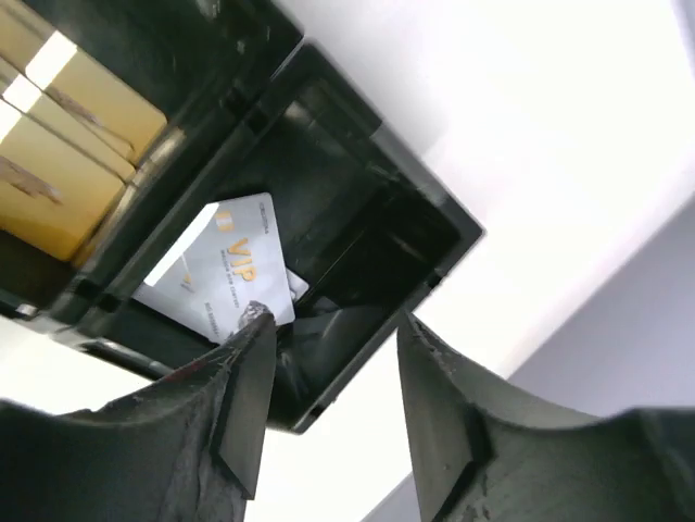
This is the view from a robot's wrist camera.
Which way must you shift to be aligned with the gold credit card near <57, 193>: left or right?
Left
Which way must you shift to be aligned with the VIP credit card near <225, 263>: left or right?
Left
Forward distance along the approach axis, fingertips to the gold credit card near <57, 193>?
7.7 centimetres
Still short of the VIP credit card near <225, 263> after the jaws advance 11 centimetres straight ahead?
No
